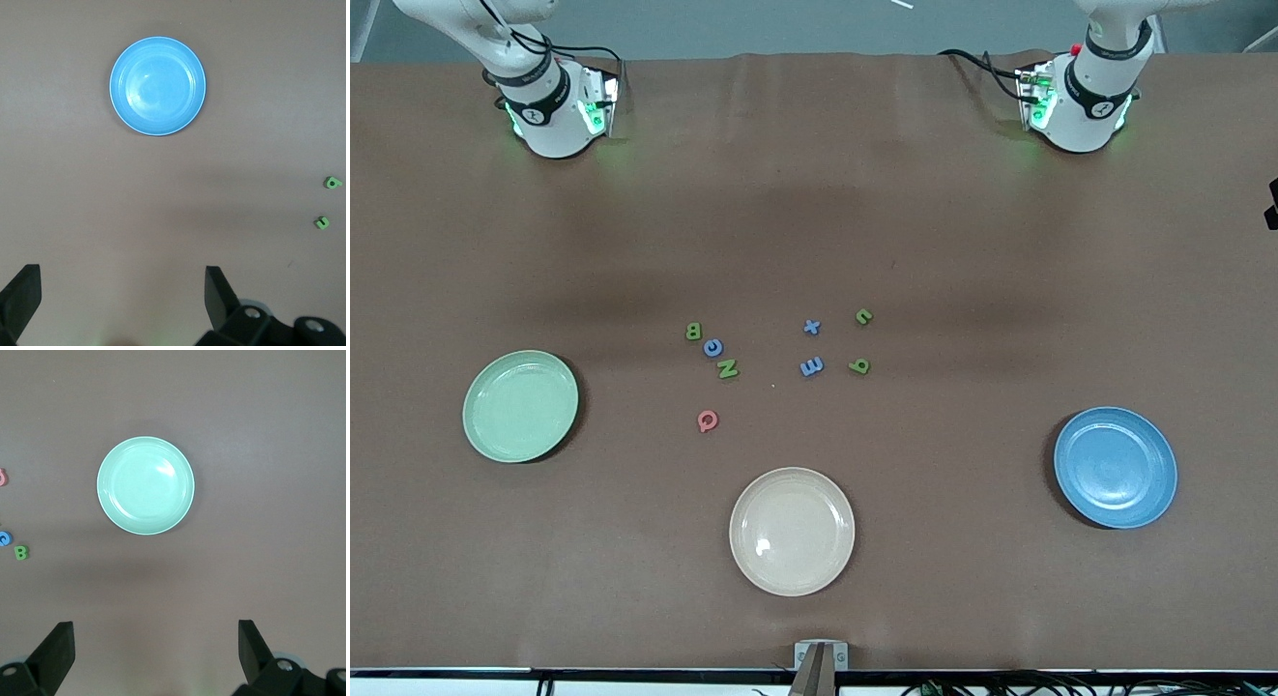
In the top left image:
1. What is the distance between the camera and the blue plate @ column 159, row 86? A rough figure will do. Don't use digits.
sixty centimetres
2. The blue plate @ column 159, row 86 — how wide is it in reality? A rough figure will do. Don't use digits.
twenty centimetres
